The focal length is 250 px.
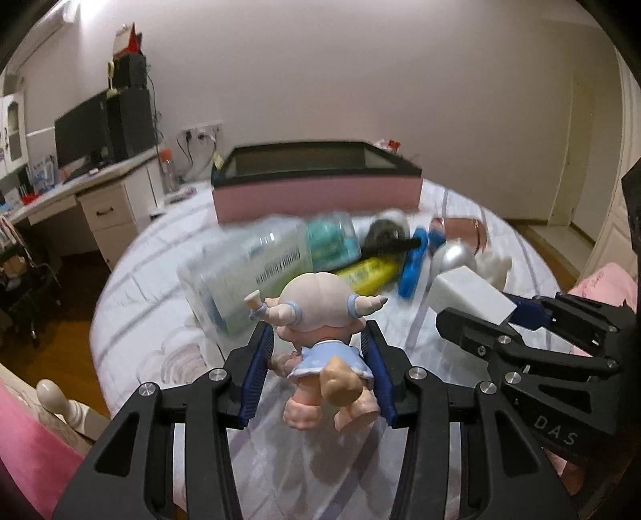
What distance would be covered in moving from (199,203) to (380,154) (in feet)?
1.048

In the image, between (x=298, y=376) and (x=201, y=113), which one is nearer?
(x=298, y=376)

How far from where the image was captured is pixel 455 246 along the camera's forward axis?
0.576ft

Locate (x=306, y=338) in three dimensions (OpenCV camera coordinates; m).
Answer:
(-0.004, 0.032, 0.102)

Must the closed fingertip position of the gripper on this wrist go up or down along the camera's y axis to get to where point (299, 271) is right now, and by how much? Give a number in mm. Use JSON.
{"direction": "up", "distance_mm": 29}

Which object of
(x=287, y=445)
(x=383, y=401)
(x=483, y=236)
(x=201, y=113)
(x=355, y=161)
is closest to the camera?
(x=383, y=401)

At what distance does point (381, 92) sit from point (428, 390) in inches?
61.67

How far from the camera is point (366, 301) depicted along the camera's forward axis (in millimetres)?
103

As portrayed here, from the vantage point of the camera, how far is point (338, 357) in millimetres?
88

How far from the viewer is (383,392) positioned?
7.6cm

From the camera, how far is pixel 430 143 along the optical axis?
139.2cm

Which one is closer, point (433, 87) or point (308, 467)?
point (308, 467)

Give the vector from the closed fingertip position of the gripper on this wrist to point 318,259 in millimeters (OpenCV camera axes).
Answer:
(3, -38, 67)

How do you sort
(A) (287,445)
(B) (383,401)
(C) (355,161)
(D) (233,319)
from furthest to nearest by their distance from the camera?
(C) (355,161) → (D) (233,319) → (A) (287,445) → (B) (383,401)

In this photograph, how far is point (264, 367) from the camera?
101 millimetres

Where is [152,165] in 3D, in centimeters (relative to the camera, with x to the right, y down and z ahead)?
(-84.5, -51.2, 101.0)

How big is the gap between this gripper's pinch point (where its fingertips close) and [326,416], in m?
0.051

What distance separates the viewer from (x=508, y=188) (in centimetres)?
167.0

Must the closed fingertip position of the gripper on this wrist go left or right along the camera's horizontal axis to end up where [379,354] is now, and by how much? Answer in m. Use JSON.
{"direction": "right", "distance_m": 0.026}

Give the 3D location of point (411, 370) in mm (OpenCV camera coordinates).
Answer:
(34, 38, 77)

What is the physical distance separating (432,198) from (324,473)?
0.402 metres

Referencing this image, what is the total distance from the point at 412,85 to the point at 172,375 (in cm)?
170.2

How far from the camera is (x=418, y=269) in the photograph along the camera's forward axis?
186 millimetres

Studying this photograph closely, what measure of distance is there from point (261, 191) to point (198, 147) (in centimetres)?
123.2

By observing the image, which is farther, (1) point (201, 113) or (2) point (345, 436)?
(1) point (201, 113)

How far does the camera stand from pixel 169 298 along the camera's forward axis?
186mm

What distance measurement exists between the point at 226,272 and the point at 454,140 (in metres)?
1.847
